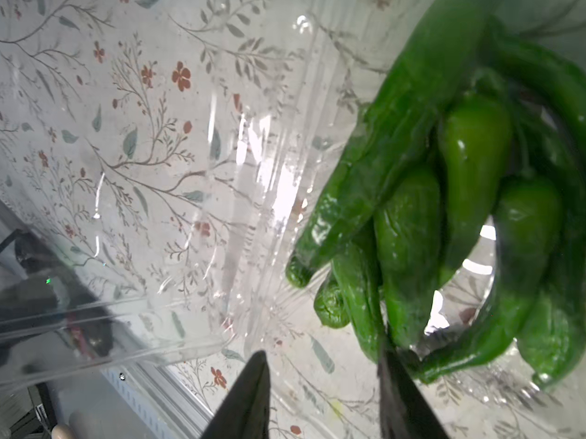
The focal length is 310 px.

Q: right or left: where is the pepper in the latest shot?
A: Right.
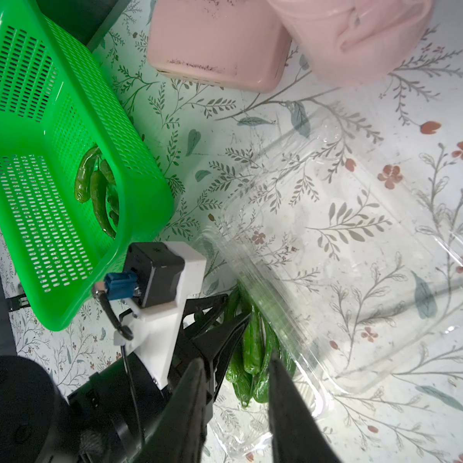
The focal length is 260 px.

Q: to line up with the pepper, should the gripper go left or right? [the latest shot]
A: Left.
